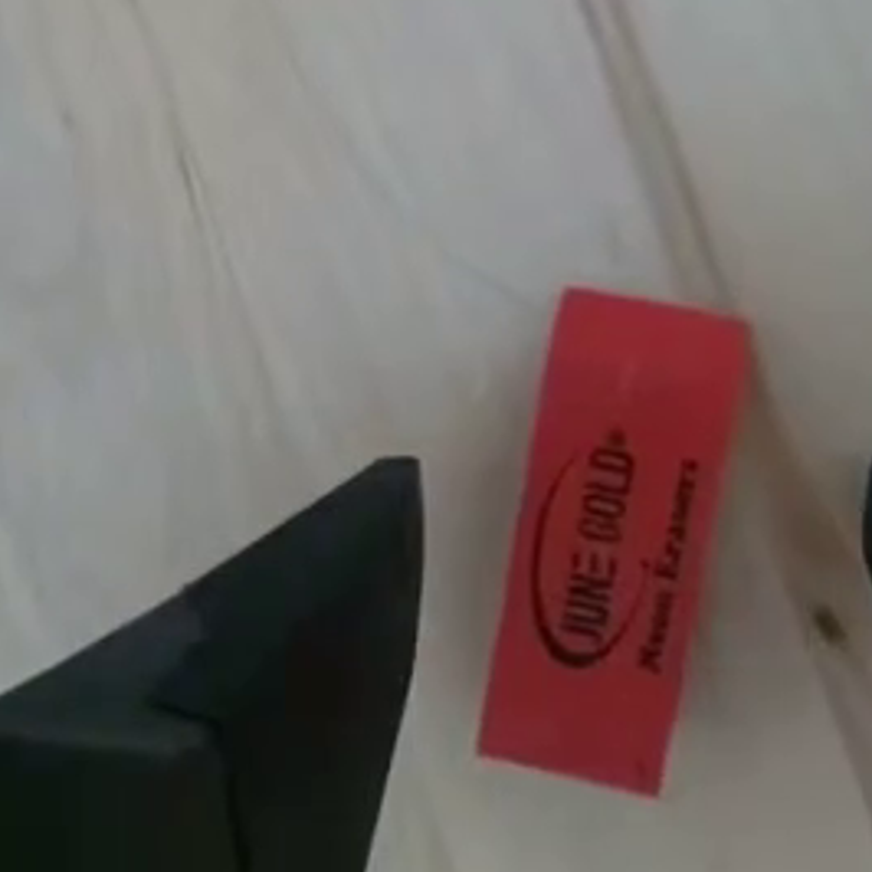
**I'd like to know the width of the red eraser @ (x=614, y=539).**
1.8 cm

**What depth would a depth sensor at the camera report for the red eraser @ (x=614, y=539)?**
10.3 cm

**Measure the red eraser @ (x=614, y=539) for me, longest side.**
4.8 cm

